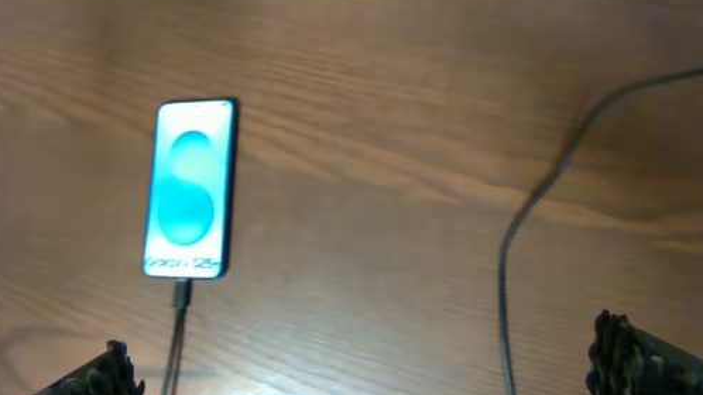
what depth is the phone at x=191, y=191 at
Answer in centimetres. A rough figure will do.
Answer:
40
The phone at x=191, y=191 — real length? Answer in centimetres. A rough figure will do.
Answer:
15
